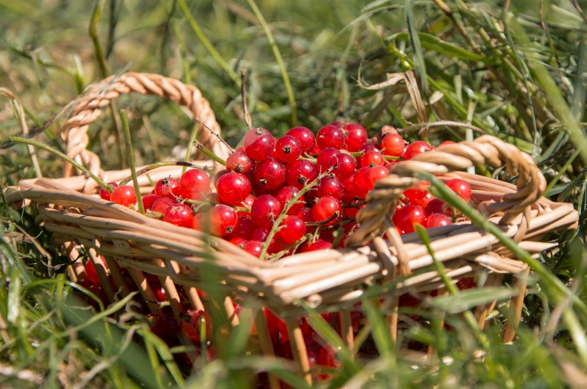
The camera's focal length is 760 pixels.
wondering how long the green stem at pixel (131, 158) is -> 29 millimetres
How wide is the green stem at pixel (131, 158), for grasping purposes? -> 2 millimetres
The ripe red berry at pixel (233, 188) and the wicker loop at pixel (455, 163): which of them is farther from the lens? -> the ripe red berry
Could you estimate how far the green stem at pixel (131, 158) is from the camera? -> 210 millimetres
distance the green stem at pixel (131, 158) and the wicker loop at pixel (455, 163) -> 88 millimetres
